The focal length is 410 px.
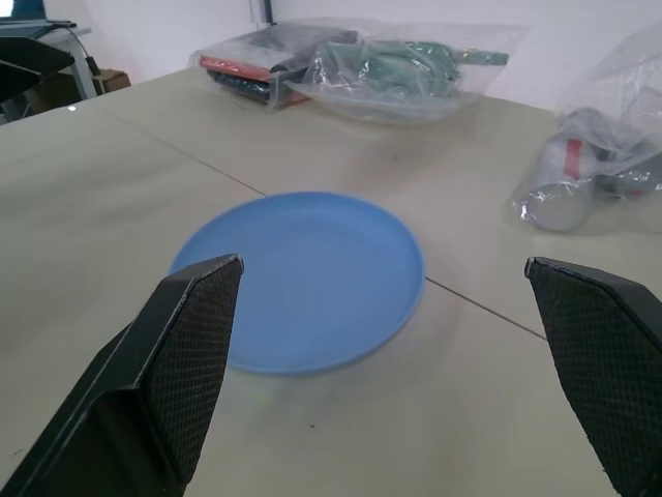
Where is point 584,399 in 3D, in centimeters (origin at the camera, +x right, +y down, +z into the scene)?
(5.1, 3.0, 7.9)

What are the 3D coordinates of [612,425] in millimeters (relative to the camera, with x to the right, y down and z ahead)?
(50, 31, 71)

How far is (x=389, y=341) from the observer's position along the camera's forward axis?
27.9 centimetres

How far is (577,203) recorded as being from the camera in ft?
1.219

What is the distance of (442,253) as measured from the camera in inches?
13.83

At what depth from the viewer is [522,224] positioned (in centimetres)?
37.4

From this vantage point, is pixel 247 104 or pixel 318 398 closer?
pixel 318 398

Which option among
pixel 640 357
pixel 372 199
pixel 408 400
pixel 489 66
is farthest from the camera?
pixel 489 66

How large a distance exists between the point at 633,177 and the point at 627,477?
0.393 m

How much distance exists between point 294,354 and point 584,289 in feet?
0.691

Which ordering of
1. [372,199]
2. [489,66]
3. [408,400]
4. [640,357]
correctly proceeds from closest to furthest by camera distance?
[640,357] < [408,400] < [372,199] < [489,66]

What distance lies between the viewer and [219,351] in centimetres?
8.4

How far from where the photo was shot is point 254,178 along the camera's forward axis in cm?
47.6

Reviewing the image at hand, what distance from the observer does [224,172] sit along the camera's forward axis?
491 mm

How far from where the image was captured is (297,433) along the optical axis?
0.757ft

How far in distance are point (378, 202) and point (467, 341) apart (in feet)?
0.627

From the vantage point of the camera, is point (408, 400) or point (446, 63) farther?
point (446, 63)

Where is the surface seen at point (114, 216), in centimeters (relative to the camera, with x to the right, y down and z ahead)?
(-22.0, -3.2, 42.3)

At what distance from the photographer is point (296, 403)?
24.5 cm

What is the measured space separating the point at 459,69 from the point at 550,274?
23.37 inches

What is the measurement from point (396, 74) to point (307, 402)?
1.568 feet

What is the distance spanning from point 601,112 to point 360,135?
27.3cm
